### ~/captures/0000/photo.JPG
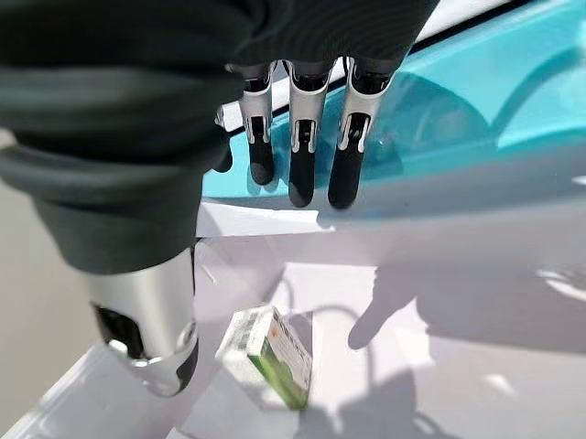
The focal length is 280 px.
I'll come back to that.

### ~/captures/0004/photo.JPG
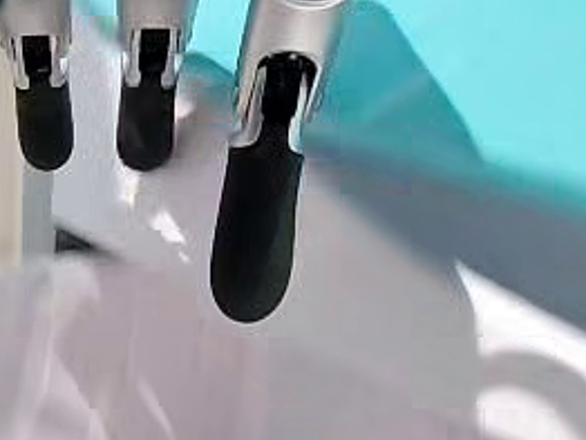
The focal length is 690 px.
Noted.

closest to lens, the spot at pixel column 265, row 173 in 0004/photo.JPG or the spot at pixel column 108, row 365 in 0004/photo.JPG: the spot at pixel column 265, row 173 in 0004/photo.JPG
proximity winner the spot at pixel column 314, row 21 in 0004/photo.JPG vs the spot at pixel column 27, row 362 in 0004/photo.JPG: the spot at pixel column 314, row 21 in 0004/photo.JPG
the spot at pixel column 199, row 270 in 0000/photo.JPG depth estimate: 270 mm
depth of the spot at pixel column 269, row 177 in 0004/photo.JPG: 128 mm
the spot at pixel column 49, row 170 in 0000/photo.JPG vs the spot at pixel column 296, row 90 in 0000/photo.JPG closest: the spot at pixel column 49, row 170 in 0000/photo.JPG
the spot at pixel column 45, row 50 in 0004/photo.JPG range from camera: 128 mm
